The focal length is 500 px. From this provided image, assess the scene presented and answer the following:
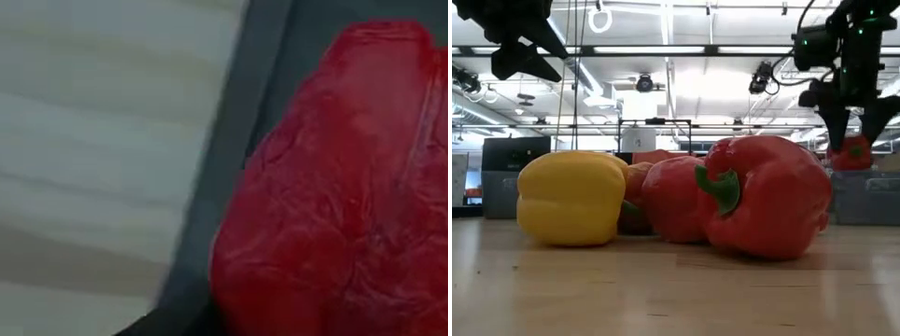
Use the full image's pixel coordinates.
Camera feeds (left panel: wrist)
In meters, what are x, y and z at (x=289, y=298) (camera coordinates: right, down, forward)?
(0.011, 0.022, 0.082)

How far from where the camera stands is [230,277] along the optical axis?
0.283 feet

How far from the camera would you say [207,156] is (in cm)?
22.5

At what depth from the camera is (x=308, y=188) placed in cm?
8.2

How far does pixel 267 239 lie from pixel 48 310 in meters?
0.192

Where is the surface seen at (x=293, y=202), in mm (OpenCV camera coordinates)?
(12, 6, 83)

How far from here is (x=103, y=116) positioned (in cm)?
23.3

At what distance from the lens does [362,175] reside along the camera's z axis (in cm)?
8.0

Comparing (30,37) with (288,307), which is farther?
(30,37)

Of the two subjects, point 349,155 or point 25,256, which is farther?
point 25,256

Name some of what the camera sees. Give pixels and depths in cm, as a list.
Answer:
- red pepper [381, 216]: 7.8 cm

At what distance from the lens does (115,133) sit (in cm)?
23.3

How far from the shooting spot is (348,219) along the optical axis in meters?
0.079

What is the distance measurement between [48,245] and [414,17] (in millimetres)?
190

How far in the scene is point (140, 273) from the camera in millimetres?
236

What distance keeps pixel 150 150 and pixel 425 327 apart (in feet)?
0.562

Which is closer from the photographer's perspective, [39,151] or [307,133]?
[307,133]

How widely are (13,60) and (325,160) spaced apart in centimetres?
19.4
